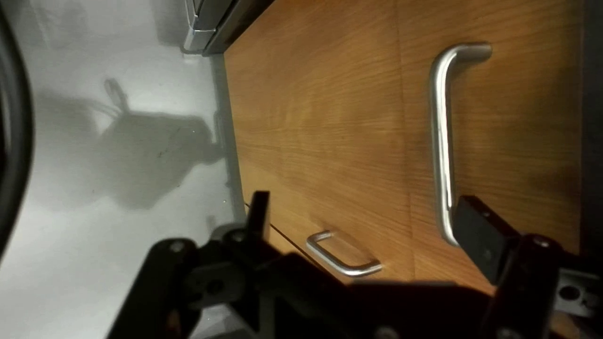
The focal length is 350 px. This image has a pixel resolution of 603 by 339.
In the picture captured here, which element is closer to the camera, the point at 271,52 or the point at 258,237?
the point at 258,237

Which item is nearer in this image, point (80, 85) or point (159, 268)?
point (159, 268)

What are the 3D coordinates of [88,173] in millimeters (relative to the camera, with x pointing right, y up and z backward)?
(-506, -8, -821)

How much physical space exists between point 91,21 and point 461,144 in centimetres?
87.3

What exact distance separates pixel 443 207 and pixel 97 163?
2.801 ft

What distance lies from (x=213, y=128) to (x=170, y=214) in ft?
0.822

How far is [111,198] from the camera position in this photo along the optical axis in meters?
0.845

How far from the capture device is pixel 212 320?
0.962 meters

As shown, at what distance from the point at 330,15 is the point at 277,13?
14.1cm

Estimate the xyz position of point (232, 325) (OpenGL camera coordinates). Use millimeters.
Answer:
(-200, -445, -985)

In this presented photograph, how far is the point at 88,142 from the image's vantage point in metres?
0.812

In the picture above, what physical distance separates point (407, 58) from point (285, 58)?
0.778 ft

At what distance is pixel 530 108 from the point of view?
164 millimetres

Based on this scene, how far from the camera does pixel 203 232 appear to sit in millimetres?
935

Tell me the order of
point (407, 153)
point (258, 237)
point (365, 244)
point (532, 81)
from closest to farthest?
point (258, 237)
point (532, 81)
point (407, 153)
point (365, 244)

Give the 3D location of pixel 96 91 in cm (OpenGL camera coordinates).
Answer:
(-47.7, 18.2, -80.4)

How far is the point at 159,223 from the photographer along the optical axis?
892 millimetres

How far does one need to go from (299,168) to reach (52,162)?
65.2 cm

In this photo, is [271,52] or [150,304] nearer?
[150,304]

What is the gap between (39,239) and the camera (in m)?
0.802

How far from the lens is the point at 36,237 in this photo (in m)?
0.799

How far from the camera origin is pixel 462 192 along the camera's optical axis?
21.1 cm

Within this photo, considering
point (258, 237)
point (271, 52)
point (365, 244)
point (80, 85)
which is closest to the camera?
point (258, 237)
